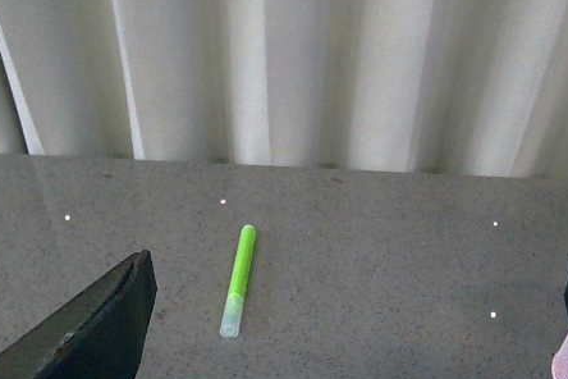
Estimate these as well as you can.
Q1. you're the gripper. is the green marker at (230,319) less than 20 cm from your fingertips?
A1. No.

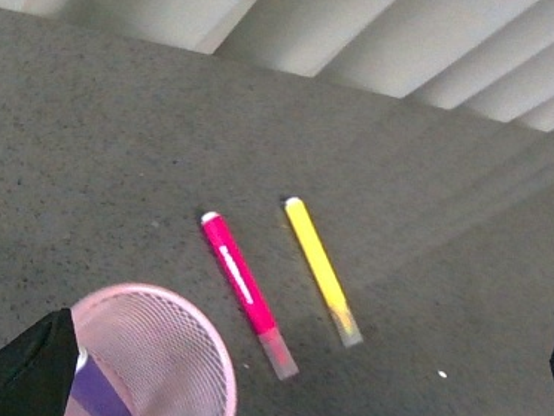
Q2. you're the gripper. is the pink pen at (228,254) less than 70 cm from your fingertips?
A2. Yes.

